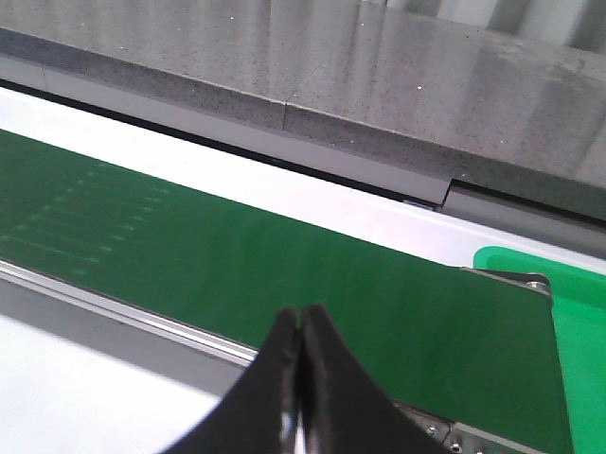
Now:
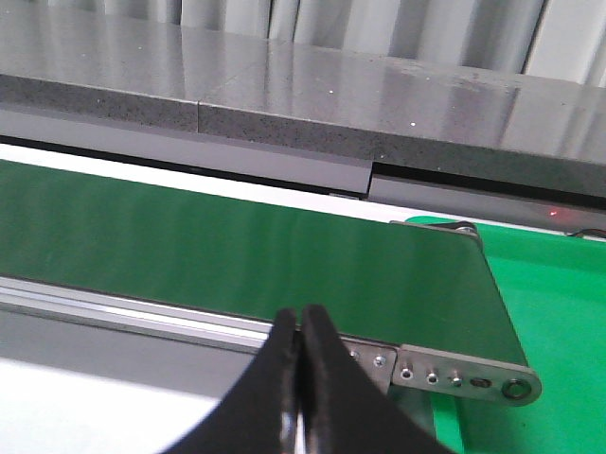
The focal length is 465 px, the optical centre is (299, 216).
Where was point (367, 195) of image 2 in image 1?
[442, 206]
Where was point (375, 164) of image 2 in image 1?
[455, 180]
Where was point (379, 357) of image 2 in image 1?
[432, 427]
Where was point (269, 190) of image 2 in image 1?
[345, 191]
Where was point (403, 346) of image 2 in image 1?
[457, 424]
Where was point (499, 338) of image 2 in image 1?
[549, 425]
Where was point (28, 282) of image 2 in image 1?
[137, 310]
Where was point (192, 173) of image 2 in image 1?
[273, 164]
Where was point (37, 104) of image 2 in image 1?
[137, 87]
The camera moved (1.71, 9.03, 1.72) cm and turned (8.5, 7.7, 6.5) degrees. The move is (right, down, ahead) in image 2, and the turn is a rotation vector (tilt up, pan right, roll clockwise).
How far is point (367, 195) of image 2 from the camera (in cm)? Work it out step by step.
In image 1: (442, 206)
Lens distortion: small
Corrected for the turn = (442, 206) rotated by (-8.5, -7.7, -6.5) degrees = (378, 262)
Shift in y = 262 - 195 = 67 px
Pixels from centre = 262 - 216 = 46 px
Depth = (focal length · move down - pixels from centre · move ahead) / shift = (465 · 9.03 - 46 · 1.72) / 67 = (4198.95 - 79.12) / 67 = 4119.83 / 67 = 61.5 cm
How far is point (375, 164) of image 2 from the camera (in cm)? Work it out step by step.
In image 1: (455, 180)
Lens distortion: small
Corrected for the turn = (455, 180) rotated by (-8.5, -7.7, -6.5) degrees = (387, 236)
Shift in y = 236 - 164 = 72 px
Pixels from centre = 236 - 216 = 20 px
Depth = (focal length · move down - pixels from centre · move ahead) / shift = (465 · 9.03 - 20 · 1.72) / 72 = (4198.95 - 34.4) / 72 = 4164.55 / 72 = 57.8 cm
